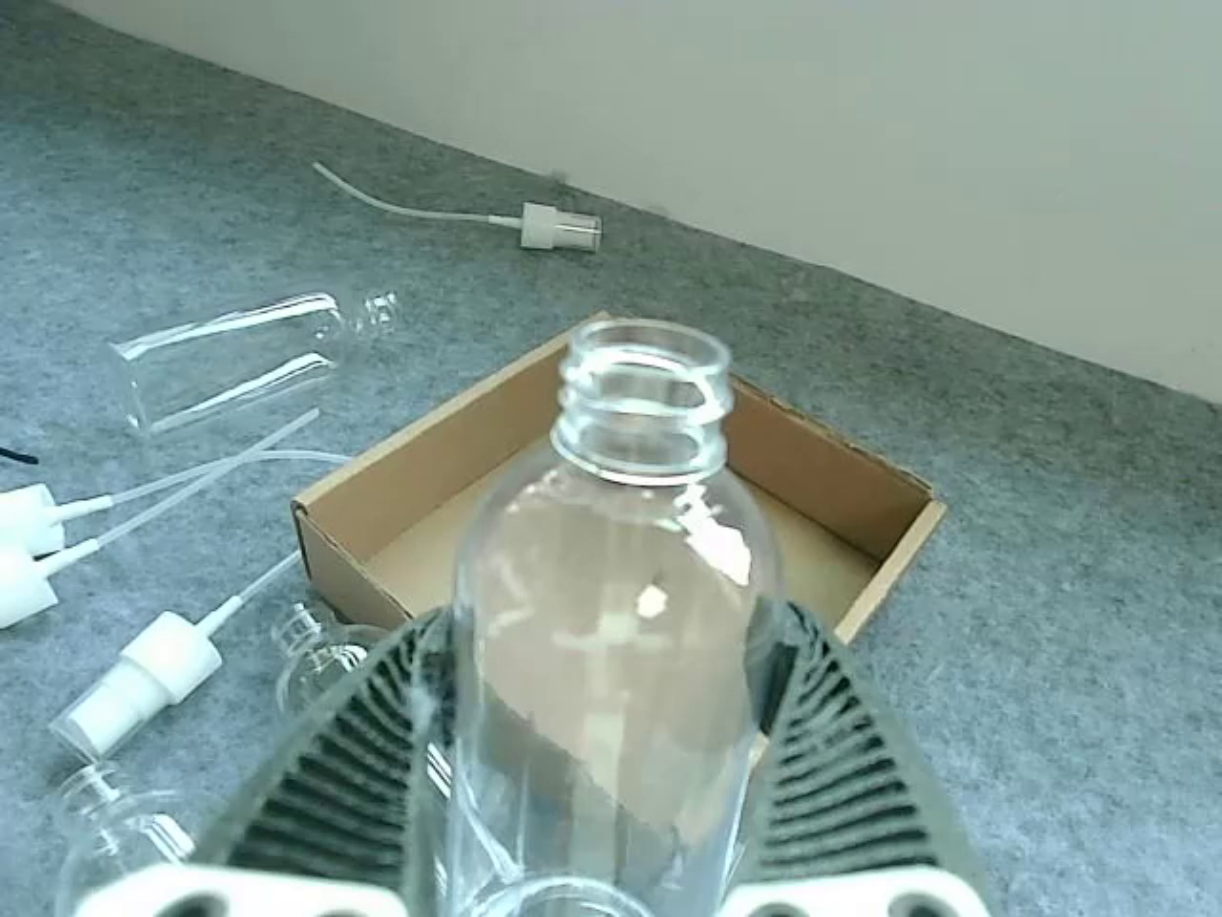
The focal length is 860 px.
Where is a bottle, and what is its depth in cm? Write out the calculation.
Position in the image: (617, 574)
Opposite edges: (456, 616), (778, 625)
Apparent size = sqrt((778 - 456)^2 + (625 - 616)^2) = 322 px
Physical size ≈ 4.2 cm
Distance = focal length * physical size / apparent size = 860 * 4.2 / 322 = 11.2 cm
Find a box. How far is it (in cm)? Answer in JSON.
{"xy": [384, 520], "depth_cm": 29.2}
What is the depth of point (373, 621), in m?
0.258
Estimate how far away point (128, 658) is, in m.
0.245
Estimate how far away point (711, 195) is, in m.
0.480
